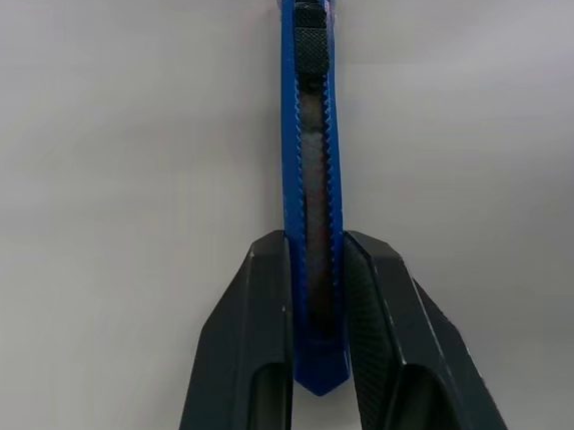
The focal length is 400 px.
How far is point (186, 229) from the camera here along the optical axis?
0.349 ft

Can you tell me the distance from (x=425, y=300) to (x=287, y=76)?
65mm

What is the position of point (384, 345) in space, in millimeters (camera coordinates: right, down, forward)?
(16, 21, 63)

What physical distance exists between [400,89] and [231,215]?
60mm

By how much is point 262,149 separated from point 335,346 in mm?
56

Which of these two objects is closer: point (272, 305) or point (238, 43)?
point (272, 305)

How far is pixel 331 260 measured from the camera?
92mm

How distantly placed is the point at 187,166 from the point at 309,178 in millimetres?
36

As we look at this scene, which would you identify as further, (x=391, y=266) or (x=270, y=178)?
(x=270, y=178)

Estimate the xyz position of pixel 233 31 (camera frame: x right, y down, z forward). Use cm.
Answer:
(-1.6, -5.6, 12.0)

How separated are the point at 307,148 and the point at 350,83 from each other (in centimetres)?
3.0

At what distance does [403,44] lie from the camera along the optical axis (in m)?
0.12

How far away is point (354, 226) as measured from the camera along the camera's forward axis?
4.15 inches

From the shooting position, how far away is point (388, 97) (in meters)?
0.11

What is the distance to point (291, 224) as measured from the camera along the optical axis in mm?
93

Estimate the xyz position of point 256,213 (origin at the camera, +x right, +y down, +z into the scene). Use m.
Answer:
(-0.008, 0.000, 0.107)

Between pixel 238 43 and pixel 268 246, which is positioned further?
pixel 238 43

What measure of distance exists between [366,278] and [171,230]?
57 mm

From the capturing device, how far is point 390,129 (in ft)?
0.36

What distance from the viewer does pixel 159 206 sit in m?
0.11

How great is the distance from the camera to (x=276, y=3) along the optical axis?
0.402 feet
